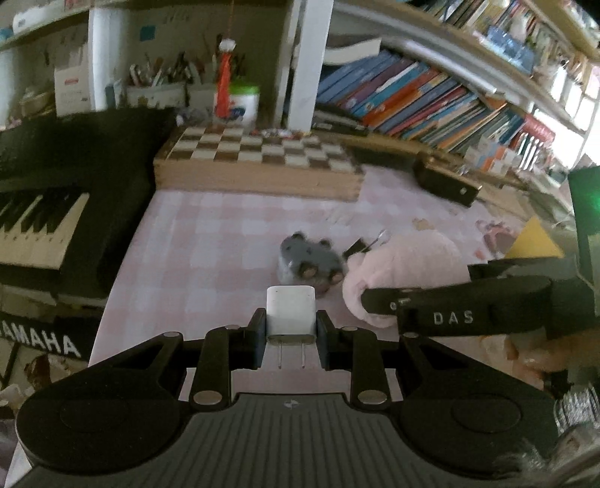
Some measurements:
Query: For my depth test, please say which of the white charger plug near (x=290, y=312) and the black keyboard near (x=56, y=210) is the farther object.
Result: The black keyboard
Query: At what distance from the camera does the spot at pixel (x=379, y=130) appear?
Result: 55.5 cm
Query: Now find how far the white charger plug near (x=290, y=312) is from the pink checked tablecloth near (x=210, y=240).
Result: 18.8 cm
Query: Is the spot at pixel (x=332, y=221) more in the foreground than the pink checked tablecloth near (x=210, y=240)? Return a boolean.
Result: False
